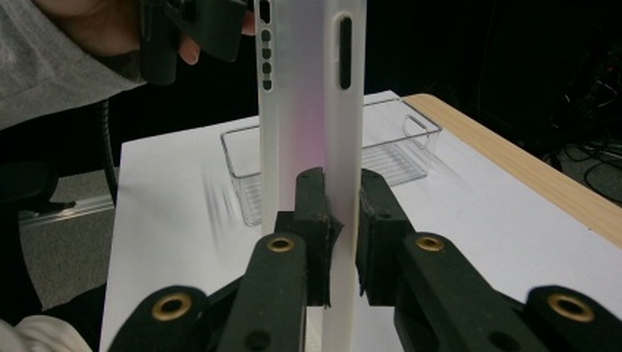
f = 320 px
distance from camera to the point at x=233, y=145?

426 millimetres

does the point at x=201, y=273 sit closer to the lens than the point at x=182, y=335 does

no

hey which is further back, the point at x=393, y=301 or the point at x=97, y=231

the point at x=97, y=231

Which is closer to the camera if you compare the point at x=574, y=148 and the point at x=565, y=295?

the point at x=565, y=295

I want to know how far the point at x=565, y=295 is from the point at x=201, y=273.

313 millimetres

